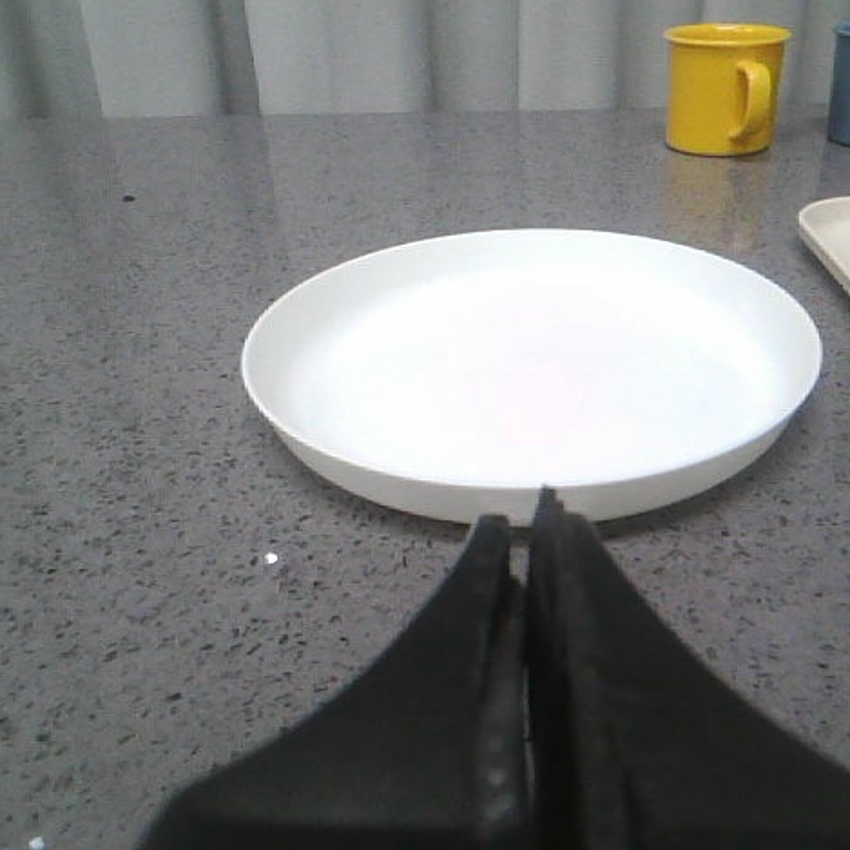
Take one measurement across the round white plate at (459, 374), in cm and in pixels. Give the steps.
Actual size ~ 17.0 cm
Edges: (243, 376), (816, 376)
Size in pixels = 816 - 243 = 573 px
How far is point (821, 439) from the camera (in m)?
0.27
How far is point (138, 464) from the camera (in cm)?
26.4
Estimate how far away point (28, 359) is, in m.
0.33
